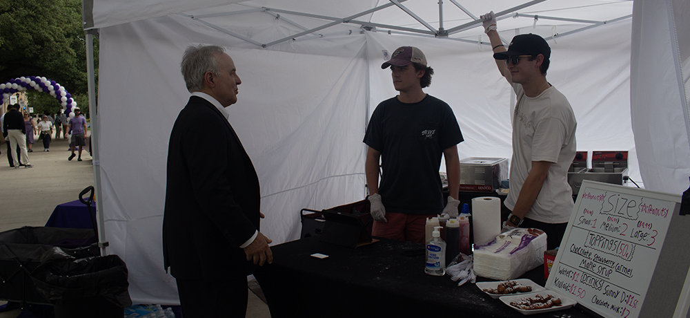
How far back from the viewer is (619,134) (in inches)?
173

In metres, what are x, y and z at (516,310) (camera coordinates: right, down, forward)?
(0.52, 0.46, 1.23)

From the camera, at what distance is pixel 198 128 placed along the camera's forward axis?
157 centimetres

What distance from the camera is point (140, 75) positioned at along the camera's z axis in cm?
290

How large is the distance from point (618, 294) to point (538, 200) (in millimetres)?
742

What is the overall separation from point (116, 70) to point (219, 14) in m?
0.90

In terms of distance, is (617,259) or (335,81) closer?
(617,259)

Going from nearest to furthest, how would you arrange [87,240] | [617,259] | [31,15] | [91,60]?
1. [617,259]
2. [91,60]
3. [87,240]
4. [31,15]

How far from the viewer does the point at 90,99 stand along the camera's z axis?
261 cm

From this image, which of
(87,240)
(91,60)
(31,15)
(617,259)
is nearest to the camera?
(617,259)

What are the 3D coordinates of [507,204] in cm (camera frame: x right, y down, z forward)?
(83, 23, 209)

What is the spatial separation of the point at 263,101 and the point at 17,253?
2.07 meters

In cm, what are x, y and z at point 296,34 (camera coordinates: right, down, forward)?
(-44, -112, 370)

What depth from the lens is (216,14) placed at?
126 inches

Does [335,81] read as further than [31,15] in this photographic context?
No

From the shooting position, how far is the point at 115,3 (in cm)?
218

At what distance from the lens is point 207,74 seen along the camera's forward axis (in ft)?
5.72

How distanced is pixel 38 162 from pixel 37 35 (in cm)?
991

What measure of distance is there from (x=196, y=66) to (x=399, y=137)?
3.98 ft

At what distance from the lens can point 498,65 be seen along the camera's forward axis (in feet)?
8.14

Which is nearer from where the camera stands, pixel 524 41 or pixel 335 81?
pixel 524 41

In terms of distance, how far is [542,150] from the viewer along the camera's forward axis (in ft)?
5.87

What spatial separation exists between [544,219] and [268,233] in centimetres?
260
